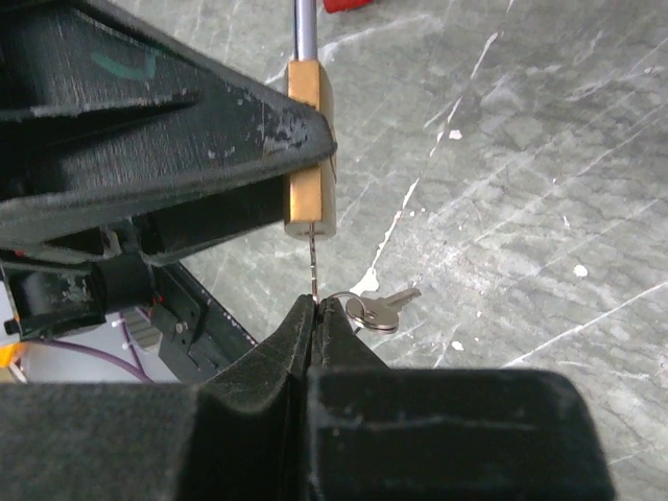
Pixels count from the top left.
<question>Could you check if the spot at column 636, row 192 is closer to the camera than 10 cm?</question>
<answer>Nope</answer>
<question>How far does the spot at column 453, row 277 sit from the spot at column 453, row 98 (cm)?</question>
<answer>Roughly 11.7 cm in a straight line.</answer>
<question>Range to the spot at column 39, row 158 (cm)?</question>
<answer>Around 10.9 cm.</answer>
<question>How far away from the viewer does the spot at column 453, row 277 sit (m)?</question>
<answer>Close to 0.307 m.</answer>
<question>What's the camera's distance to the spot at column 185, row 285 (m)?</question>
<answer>About 0.491 m.</answer>
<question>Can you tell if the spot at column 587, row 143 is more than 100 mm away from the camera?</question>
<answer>Yep</answer>
